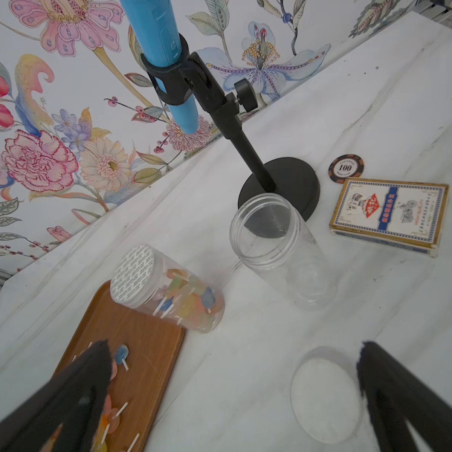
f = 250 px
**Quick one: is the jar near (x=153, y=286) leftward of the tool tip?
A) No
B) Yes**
B) Yes

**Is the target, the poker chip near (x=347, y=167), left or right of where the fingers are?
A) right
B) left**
A) right

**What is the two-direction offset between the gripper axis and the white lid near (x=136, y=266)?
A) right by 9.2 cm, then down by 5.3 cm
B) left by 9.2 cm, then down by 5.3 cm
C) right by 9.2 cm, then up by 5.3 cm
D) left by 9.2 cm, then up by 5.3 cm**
B) left by 9.2 cm, then down by 5.3 cm

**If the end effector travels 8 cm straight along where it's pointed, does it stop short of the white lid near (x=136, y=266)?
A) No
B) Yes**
B) Yes

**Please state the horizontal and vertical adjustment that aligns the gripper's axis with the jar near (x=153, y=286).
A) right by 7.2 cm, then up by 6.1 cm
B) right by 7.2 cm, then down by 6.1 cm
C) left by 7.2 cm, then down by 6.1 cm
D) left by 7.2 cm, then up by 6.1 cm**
C) left by 7.2 cm, then down by 6.1 cm

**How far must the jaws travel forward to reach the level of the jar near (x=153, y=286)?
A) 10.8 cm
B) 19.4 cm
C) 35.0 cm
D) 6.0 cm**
A) 10.8 cm

